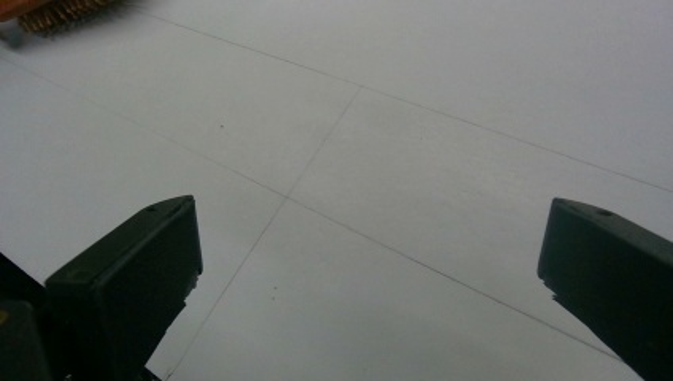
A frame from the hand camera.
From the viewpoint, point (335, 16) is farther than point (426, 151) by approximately 6 centimetres.
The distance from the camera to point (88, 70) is 27 centimetres.
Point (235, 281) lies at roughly 18 centimetres from the camera.
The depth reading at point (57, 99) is 26 centimetres.
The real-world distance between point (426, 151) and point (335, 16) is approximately 14 centimetres.
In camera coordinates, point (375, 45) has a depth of 25 centimetres.
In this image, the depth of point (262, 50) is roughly 26 centimetres.
